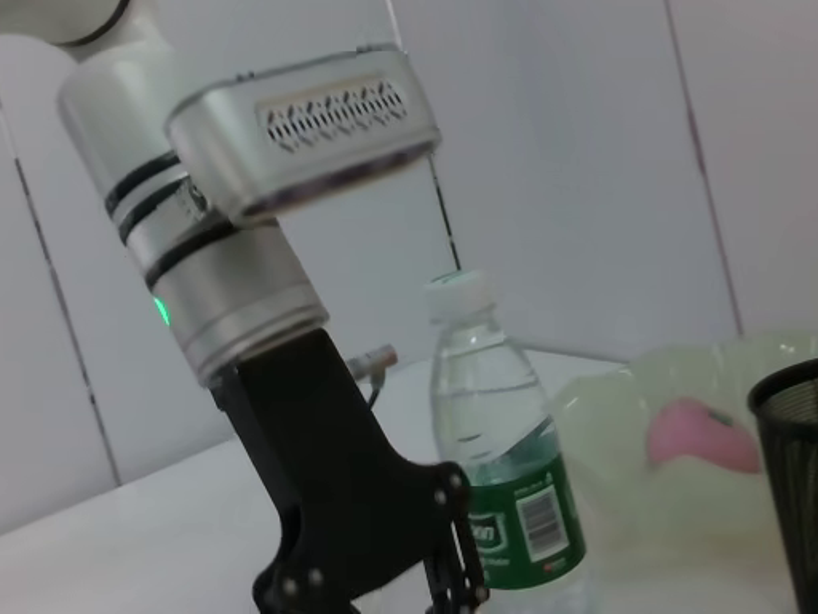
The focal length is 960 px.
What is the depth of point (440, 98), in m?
1.037
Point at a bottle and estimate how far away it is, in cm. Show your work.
Location: (494, 426)
Endpoints: (454, 460), (556, 434)
Size in pixels = sqrt((556 - 454)^2 + (460 - 434)^2) = 105 px
True size ≈ 5.2 cm
Distance = focal length * true size / size in pixels = 960 * 5.2 / 105 = 47.5 cm
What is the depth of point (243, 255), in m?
0.357
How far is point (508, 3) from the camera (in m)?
0.876
